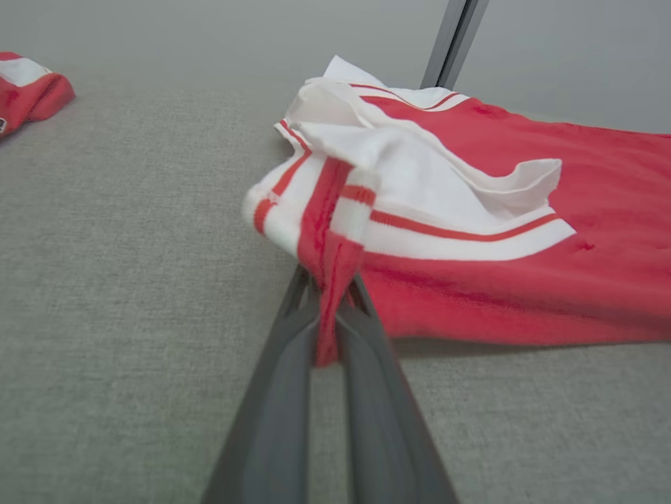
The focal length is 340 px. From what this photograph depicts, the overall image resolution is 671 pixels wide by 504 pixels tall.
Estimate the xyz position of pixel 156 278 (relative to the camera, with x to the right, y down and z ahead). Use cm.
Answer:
(-7.5, 1.1, 14.3)

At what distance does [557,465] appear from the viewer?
120 millimetres

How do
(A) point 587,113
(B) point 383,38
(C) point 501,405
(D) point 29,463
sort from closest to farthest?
(D) point 29,463 < (C) point 501,405 < (B) point 383,38 < (A) point 587,113

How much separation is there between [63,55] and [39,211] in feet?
1.869

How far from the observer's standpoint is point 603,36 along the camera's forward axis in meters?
0.572

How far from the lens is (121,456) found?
103 millimetres

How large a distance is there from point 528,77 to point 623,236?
572mm

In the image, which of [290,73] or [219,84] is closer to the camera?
[219,84]

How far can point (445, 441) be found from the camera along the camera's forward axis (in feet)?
0.393

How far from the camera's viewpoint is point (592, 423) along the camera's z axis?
0.131m

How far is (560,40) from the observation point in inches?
22.76

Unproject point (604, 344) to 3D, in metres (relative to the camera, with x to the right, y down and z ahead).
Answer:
(0.126, 0.043, 0.157)

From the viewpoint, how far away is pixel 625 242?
0.189m

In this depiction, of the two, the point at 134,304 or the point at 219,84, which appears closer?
the point at 134,304

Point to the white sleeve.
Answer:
(419, 189)

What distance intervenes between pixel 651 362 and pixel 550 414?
0.221 ft

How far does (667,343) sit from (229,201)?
0.231m

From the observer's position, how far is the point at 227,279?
0.148 meters
